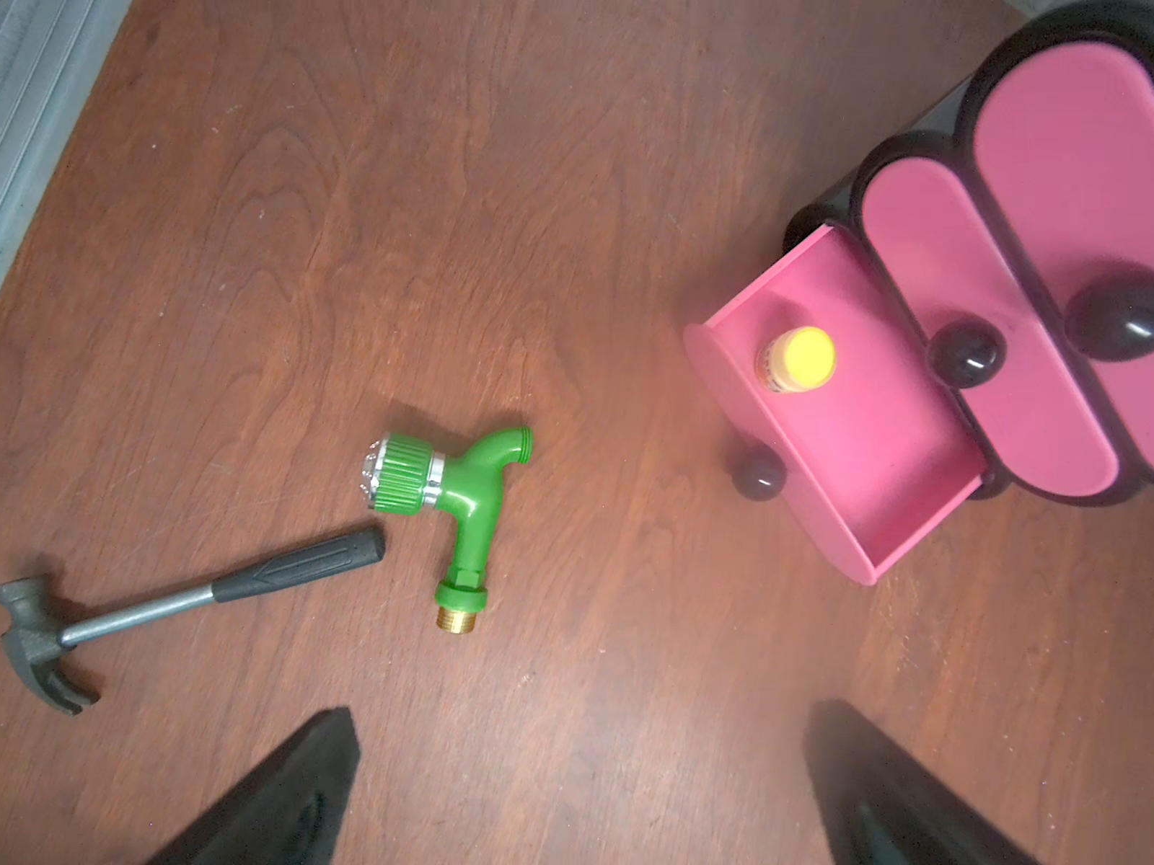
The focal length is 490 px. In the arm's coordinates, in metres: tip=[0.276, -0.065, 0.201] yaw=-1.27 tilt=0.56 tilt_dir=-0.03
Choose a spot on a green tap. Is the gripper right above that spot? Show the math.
Green tap: at (465, 488)
Spot straight below the gripper: (522, 553)
Gap right in the picture ≈ -0.032 m
Gap up in the picture ≈ 0.036 m
Picture right, in the arm's axes = (cos(yaw), sin(yaw)) = (cos(-1.27), sin(-1.27)) = (0.296, -0.955)
Picture up, in the arm's axes = (-sin(yaw), cos(yaw)) = (0.955, 0.296)
Move = gap right * picture right + gap up * picture up = -0.032 * (0.296, -0.955) + 0.036 * (0.955, 0.296) = (0.025, 0.041) m
New position = tip + move = (0.276, -0.065) + (0.025, 0.041) = (0.301, -0.024) m
Length of the move = sqrt(0.025^2 + 0.041^2) = 0.048 m
Lined up (within 0.02 m)? 0.048 >= 0.02, so no
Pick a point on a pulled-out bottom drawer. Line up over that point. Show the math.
Pulled-out bottom drawer: at (879, 463)
Spot straight below the gripper: (522, 553)
Gap right in the picture ≈ 0.231 m
Gap up in the picture ≈ 0.049 m
Picture right, in the arm's axes = (cos(yaw), sin(yaw)) = (cos(-1.27), sin(-1.27)) = (0.296, -0.955)
Picture up, in the arm's axes = (-sin(yaw), cos(yaw)) = (0.955, 0.296)
Move = gap right * picture right + gap up * picture up = 0.231 * (0.296, -0.955) + 0.049 * (0.955, 0.296) = (0.115, -0.206) m
New position = tip + move = (0.276, -0.065) + (0.115, -0.206) = (0.391, -0.271) m
Length of the move = sqrt(0.115^2 + (-0.206)^2) = 0.236 m
Lined up before moving (within 0.02 m)? 0.236 >= 0.02, so no
